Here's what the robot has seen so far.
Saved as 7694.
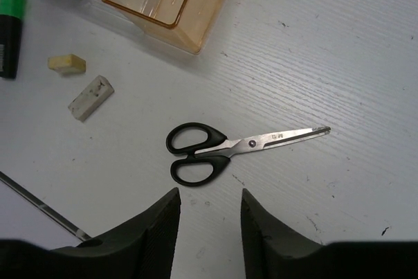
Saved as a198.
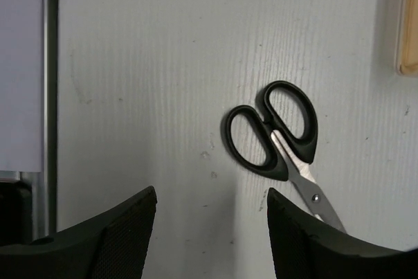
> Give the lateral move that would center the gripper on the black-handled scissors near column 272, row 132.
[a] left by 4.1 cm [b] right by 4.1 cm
[b] right by 4.1 cm
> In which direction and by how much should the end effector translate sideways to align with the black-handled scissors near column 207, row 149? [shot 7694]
Left by 0.8 cm.
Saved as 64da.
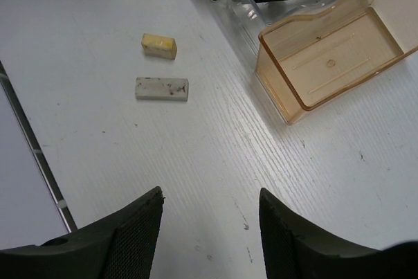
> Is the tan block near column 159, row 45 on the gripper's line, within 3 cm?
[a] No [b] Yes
[a] No
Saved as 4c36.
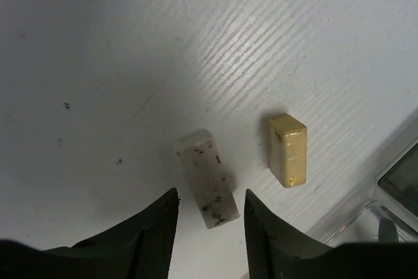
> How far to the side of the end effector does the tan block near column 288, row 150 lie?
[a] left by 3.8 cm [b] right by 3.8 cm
[b] right by 3.8 cm
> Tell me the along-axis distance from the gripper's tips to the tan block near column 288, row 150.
0.6 cm.
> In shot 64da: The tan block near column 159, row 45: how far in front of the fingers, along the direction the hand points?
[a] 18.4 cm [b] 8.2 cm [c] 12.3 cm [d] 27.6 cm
[a] 18.4 cm
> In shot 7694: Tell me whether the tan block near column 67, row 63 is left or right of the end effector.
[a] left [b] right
[a] left
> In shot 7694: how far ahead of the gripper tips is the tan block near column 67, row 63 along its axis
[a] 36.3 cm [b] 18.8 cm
[b] 18.8 cm
